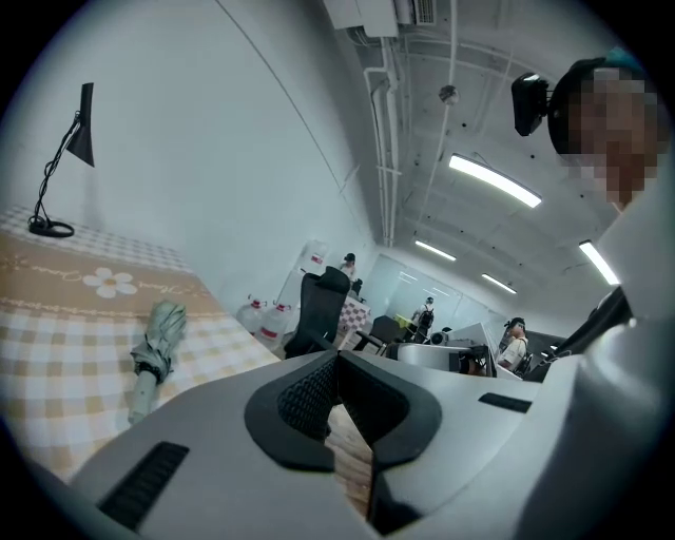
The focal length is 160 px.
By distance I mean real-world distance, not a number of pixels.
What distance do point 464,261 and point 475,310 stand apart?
5.261 feet

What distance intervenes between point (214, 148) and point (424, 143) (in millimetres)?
2954

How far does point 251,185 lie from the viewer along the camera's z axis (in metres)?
1.011

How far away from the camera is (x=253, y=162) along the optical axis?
0.930 m

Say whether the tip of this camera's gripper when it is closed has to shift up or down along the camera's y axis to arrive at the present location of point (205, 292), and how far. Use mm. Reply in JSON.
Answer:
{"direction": "down", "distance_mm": 41}

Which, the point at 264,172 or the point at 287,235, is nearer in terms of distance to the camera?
the point at 264,172

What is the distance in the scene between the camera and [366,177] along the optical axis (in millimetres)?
2528

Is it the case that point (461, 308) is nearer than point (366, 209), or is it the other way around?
point (366, 209)

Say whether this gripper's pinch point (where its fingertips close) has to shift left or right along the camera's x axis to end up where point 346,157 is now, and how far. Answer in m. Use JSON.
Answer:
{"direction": "right", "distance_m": 0.109}

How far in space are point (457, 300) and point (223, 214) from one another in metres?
5.713

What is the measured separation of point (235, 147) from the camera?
761 mm

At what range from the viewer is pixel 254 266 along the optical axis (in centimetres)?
140.2

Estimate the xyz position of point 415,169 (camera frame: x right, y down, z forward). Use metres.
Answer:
(1.576, -2.050, 2.732)

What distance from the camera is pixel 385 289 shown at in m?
4.916

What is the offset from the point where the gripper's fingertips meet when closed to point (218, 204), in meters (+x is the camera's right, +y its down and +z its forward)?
(-0.794, -0.491, 0.758)

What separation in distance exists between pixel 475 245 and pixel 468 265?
0.892 m

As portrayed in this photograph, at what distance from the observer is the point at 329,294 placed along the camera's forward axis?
4.029 feet

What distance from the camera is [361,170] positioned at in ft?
7.445

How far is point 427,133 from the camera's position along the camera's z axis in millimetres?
1708

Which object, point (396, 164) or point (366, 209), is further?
point (366, 209)

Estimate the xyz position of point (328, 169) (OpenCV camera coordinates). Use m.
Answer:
(-0.102, -1.158, 1.648)

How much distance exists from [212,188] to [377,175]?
2856 millimetres

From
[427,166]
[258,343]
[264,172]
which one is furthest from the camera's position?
[427,166]

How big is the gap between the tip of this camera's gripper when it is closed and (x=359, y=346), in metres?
1.206

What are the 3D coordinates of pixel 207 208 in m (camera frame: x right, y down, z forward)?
(-0.829, -0.393, 0.810)

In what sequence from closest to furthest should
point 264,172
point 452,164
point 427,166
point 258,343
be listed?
1. point 258,343
2. point 264,172
3. point 452,164
4. point 427,166

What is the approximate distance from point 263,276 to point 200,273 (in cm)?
65.2
